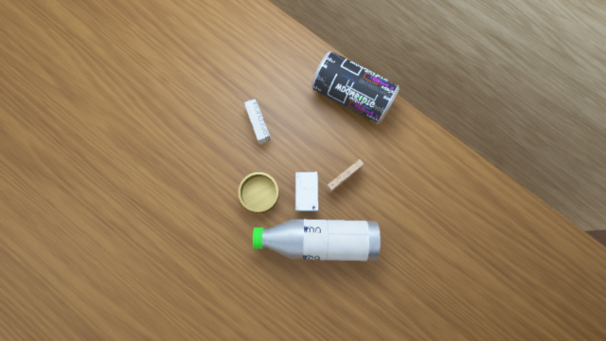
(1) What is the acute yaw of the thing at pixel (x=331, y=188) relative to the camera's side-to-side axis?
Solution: around 39 deg
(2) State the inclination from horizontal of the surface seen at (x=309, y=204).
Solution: around 0 deg
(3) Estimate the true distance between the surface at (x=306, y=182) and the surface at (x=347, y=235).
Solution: around 4 in
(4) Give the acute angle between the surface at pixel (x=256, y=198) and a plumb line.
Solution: around 90 deg
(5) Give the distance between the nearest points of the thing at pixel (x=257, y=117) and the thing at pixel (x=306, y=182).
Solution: around 3 in
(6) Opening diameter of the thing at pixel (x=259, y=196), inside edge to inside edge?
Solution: around 2 in
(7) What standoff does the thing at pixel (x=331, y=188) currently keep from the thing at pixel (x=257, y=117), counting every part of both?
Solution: around 5 in
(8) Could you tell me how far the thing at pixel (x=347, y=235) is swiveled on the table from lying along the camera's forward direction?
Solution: around 87 deg
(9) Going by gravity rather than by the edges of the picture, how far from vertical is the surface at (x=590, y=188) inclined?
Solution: around 0 deg
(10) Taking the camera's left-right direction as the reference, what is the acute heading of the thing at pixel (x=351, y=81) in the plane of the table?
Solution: around 29 deg
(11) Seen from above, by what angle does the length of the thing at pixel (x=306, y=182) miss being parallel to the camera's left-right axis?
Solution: around 89 deg
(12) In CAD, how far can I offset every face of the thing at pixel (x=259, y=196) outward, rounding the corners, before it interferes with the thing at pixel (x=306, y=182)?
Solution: around 1 in
